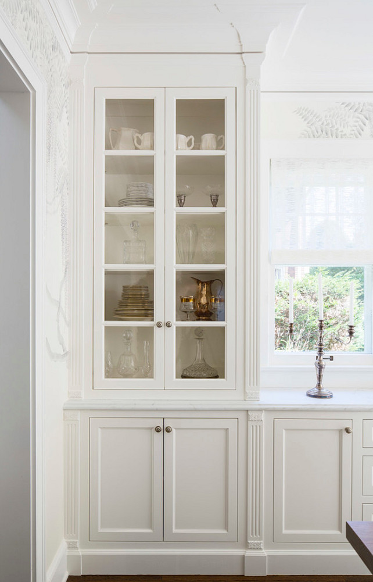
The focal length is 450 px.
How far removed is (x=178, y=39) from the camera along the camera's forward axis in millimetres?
2135

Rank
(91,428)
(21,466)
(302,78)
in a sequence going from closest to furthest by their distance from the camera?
(21,466)
(91,428)
(302,78)

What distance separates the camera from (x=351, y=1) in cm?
196

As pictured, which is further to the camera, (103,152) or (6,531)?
(103,152)

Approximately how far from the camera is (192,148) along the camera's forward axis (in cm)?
222

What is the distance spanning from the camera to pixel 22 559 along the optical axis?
5.61 feet

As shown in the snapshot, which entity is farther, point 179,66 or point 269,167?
point 269,167

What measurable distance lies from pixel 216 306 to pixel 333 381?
993 millimetres

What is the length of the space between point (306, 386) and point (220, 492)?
0.86 metres

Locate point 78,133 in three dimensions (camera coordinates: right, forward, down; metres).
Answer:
(-0.53, 2.17, -0.77)

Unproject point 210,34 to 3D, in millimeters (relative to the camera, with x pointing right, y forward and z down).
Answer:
(115, 2123, -1224)

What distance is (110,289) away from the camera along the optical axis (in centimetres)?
221

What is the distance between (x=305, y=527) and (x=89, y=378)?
50.5 inches

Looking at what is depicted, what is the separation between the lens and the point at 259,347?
2.18 metres

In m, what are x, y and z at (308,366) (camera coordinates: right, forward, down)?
(0.75, 2.73, 0.46)

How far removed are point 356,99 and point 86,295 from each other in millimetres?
1970

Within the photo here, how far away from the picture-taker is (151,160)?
2.21 meters

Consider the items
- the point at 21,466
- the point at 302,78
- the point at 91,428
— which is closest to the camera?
the point at 21,466

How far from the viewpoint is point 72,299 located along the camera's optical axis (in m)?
2.18

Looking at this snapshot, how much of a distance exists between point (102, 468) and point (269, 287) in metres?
1.39

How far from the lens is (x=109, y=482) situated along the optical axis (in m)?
2.16

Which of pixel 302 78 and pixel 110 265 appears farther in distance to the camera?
pixel 302 78

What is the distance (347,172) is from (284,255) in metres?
0.63
